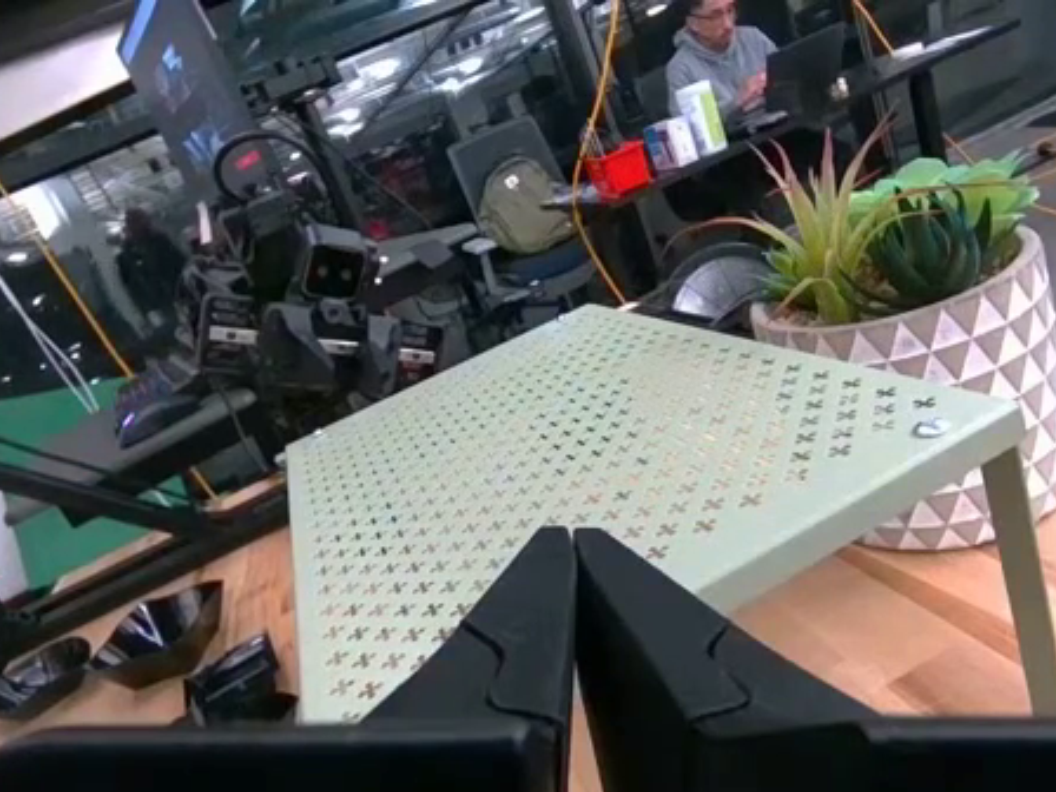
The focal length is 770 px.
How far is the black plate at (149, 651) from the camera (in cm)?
61.0
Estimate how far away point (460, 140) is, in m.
3.81
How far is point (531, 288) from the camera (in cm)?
346.9
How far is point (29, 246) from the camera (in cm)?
343.6
